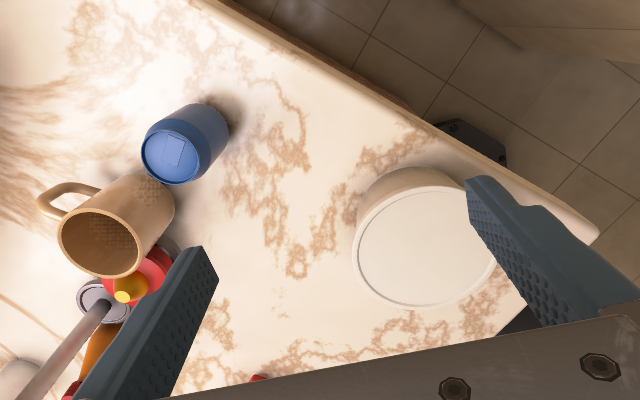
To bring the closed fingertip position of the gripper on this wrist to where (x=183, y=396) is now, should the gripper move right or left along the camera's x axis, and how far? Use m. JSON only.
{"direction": "left", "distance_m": 0.031}

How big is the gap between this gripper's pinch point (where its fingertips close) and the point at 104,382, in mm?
91

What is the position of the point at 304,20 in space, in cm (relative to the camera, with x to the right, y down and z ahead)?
(-4.9, -56.3, 114.3)

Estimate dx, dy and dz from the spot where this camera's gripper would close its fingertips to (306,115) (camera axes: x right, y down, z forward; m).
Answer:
(-0.019, -0.098, 0.209)

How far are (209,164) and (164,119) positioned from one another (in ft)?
0.162

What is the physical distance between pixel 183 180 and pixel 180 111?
6.3 cm

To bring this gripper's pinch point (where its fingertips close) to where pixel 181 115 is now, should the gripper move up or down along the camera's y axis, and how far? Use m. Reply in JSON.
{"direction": "up", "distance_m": 0.084}

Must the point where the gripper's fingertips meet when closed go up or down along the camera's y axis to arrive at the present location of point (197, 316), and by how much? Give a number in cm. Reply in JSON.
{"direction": "down", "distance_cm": 3.1}

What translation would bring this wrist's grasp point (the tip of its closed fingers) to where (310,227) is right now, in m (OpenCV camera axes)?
(-0.016, 0.018, 0.266)

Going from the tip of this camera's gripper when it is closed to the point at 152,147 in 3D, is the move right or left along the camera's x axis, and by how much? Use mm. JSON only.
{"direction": "left", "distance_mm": 138}

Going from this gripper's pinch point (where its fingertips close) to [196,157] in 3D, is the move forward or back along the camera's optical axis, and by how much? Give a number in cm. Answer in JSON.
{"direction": "forward", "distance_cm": 13.9}

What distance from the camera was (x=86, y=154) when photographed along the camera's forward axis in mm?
386

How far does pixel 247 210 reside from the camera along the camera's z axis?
41.2cm

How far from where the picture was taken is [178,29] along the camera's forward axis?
13.03 inches

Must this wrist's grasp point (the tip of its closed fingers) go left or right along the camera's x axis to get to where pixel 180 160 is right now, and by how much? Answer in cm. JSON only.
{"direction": "left", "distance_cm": 11.8}

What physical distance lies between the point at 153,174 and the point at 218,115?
86 mm

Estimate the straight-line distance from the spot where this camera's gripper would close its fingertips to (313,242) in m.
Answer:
0.277

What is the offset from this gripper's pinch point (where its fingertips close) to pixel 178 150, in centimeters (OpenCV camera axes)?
(-11.7, -5.3, 13.5)

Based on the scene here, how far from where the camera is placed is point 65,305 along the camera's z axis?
47.9 centimetres

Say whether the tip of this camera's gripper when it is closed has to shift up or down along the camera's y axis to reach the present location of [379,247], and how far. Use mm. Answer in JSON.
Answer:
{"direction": "down", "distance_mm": 31}
